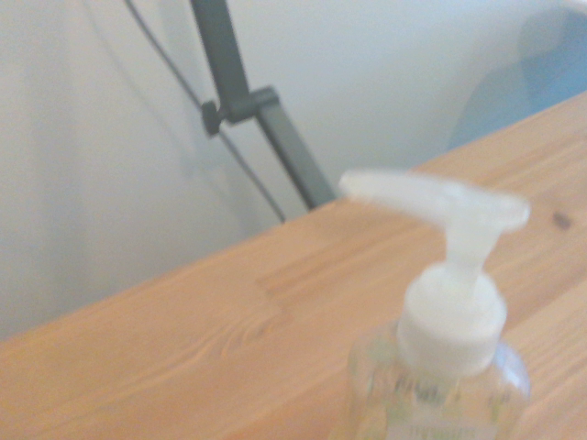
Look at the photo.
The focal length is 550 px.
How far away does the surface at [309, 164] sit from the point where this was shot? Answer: 49.9 cm
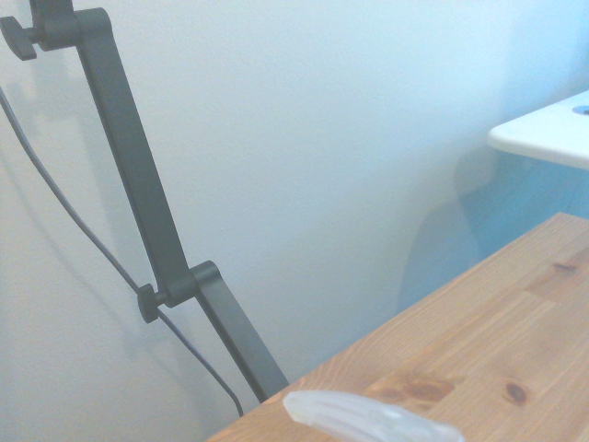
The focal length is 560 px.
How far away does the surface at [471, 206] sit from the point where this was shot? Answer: 103.1 cm
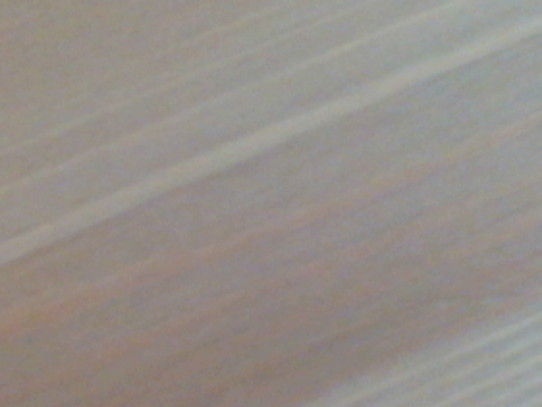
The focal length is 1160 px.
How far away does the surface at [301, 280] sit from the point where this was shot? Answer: 15.7 cm
